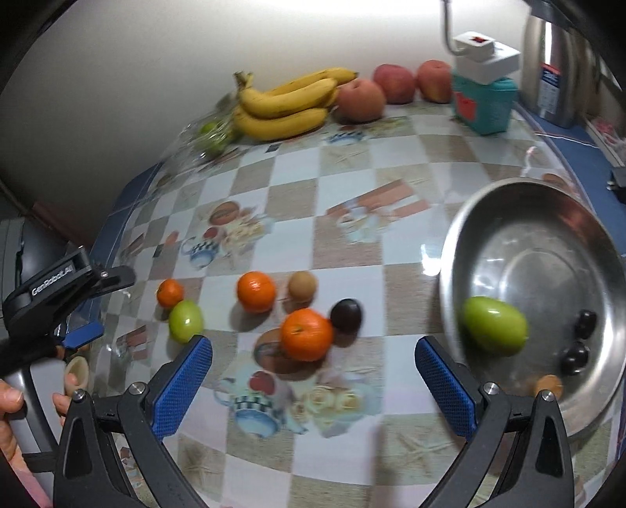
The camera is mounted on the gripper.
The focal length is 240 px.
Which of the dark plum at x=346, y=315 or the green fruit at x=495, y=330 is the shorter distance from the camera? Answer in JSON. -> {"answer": "green fruit"}
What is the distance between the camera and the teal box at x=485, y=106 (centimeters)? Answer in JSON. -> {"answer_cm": 18.8}
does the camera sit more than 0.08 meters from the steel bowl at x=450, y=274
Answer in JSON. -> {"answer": true}
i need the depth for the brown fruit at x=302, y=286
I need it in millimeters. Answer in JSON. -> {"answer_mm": 195}
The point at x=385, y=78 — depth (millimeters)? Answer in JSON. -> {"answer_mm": 275}
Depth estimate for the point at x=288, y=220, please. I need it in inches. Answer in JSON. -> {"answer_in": 10.2}
